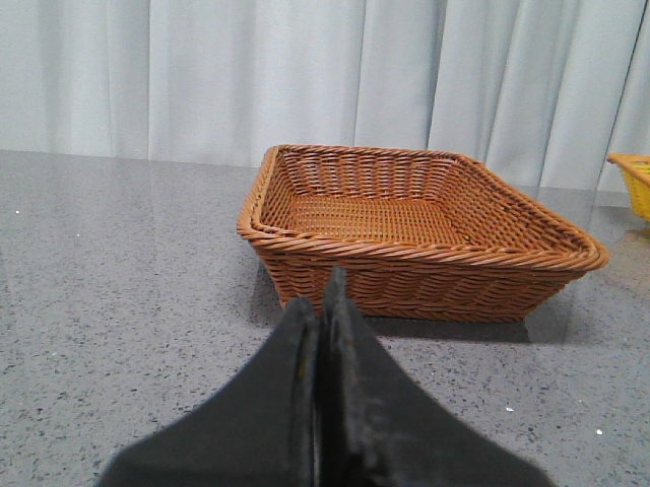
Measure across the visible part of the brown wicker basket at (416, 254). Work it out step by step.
Actual size ≈ 24.0 cm
Edges: (237, 224), (603, 245)
Size in the image = √((603 - 237)² + (245 - 224)²) = 367 px
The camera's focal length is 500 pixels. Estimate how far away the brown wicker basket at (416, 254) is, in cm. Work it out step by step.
Distance from the camera = focal length · actual size / size in the image = 500 · 24.0 / 367 = 32.7 cm
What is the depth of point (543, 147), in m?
0.80
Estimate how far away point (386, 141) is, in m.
0.78
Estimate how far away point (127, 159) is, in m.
0.78
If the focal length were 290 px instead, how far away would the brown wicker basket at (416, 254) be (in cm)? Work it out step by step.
Distance from the camera = focal length · actual size / size in the image = 290 · 24.0 / 367 = 19.0 cm
